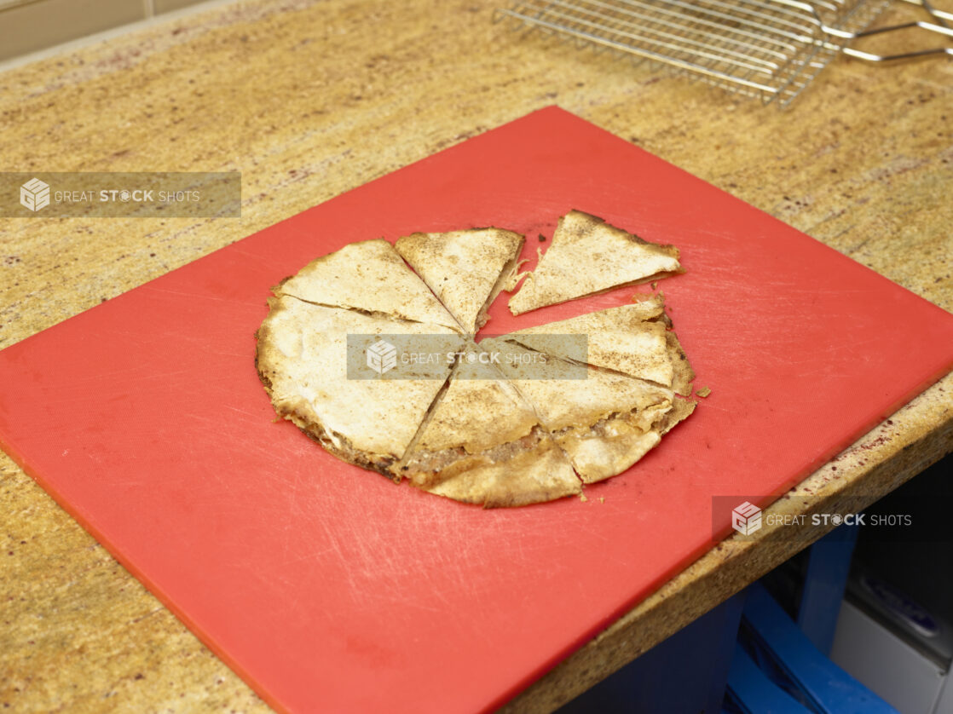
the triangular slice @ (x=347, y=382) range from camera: 36.5 in
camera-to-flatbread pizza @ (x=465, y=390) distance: 36.7 in
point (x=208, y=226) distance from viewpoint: 43.1 in
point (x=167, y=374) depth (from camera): 37.4 in
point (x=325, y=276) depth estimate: 39.6 in
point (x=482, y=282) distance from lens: 40.0 in
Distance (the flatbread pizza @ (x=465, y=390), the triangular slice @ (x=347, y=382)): 3.0 in
